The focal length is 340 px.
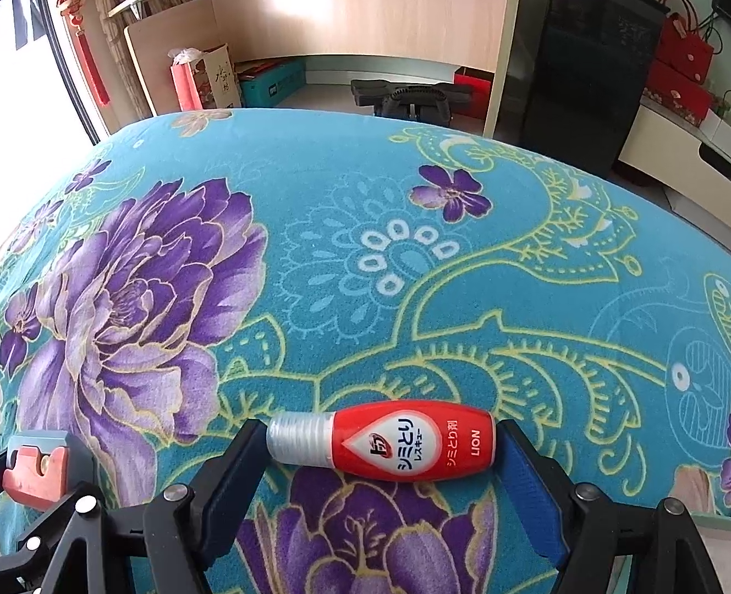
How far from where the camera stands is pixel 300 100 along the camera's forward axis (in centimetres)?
126.9

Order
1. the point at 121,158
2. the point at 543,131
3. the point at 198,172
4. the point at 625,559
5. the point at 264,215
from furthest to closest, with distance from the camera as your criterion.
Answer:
the point at 543,131
the point at 121,158
the point at 198,172
the point at 264,215
the point at 625,559

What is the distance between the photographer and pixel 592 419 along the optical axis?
107mm

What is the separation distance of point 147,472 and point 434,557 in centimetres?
11.7

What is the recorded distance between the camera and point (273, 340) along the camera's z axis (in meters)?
0.134

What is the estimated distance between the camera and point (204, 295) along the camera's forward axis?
0.496 ft

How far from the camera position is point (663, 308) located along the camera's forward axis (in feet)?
0.422

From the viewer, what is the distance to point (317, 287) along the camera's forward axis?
147mm

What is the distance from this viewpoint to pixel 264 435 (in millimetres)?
104

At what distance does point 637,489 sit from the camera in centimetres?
8.7

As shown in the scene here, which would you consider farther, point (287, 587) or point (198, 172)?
point (198, 172)

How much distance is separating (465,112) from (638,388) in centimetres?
123.1

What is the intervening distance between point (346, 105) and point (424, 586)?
1.418 meters

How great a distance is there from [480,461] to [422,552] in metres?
0.038

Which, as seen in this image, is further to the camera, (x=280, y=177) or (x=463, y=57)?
(x=463, y=57)

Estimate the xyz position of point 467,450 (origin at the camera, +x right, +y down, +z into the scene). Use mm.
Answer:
(32, 48, 94)

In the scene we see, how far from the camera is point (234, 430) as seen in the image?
0.115 meters

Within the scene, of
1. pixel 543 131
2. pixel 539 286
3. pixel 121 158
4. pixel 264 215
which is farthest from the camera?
pixel 543 131

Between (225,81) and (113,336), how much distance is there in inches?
50.62

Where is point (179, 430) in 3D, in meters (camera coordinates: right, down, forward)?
(-0.076, 0.052, 0.114)

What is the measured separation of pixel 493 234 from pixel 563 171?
3.65 inches

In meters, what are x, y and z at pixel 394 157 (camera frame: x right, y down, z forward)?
(0.017, -0.086, 0.194)
